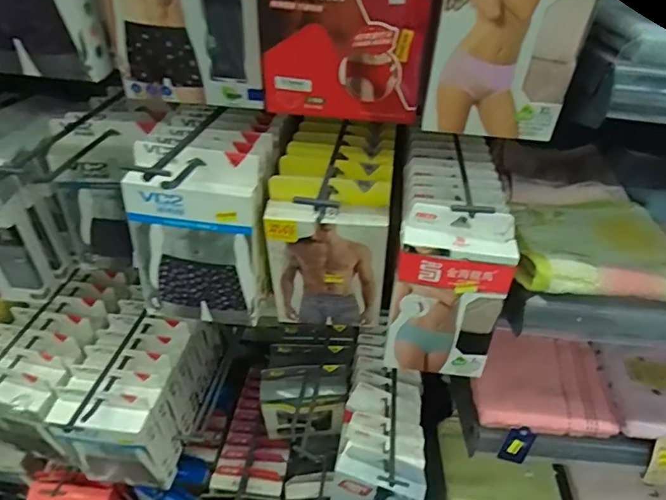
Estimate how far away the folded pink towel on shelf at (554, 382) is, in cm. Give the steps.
Endpoints: (471, 384), (611, 402)
Physical size ≈ 20.7 cm
Size in pixels = √((611 − 471)² + (402 − 384)²) = 141 px
Focal length ≈ 480 px
Depth = focal length × physical size ÷ size in pixels = 480 × 20.7 ÷ 141 = 70.5 cm
